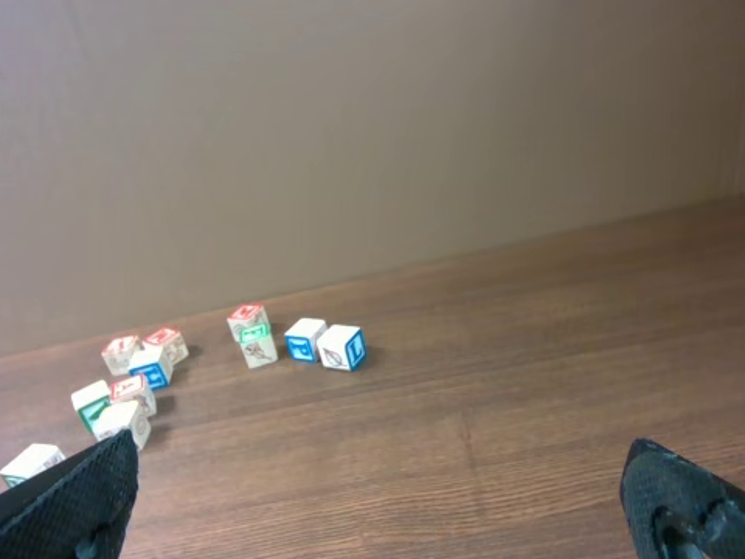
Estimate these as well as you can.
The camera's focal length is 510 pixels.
Centering the tool tip on the blue-edged cube at (308, 328) calls for a sideways translation of 72 millimeters left.
The sideways correction needed to align the end effector with the plain white cube at (342, 347) is 36 millimeters left.
The gripper's remaining advance to be level with the plain white cube at (342, 347) is 311 millimeters.
